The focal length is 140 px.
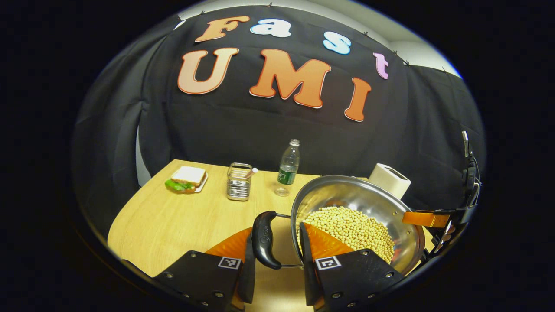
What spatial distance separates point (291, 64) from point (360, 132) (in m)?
0.599

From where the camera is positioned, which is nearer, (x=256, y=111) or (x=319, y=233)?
(x=319, y=233)

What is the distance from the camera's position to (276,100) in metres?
0.616

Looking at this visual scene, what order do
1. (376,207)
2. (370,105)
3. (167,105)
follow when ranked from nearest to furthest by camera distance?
(376,207), (167,105), (370,105)

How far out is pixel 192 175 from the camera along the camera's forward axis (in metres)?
0.417

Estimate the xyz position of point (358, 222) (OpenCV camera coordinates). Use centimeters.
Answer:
(17.3, 15.2, 22.4)

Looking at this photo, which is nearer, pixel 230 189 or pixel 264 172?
pixel 230 189

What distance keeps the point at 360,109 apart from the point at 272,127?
53.1 cm

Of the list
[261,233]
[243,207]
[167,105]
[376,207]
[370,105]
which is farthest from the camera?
[370,105]

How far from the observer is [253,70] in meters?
0.528

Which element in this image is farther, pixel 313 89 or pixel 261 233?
pixel 313 89

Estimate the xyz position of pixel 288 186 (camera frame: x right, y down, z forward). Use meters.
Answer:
(0.043, 0.115, 0.494)

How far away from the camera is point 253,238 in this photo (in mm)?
104

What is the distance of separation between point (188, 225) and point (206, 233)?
2.23 inches

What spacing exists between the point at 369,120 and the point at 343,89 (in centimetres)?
28.2

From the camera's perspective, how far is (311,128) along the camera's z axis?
0.695 metres

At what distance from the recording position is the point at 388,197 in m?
0.232

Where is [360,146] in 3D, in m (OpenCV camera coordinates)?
(0.546, -0.089, 0.774)

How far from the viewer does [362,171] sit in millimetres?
863

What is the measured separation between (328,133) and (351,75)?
16.92 inches

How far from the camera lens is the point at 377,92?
0.614 m

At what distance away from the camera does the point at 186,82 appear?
49.4cm

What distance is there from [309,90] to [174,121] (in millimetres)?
736
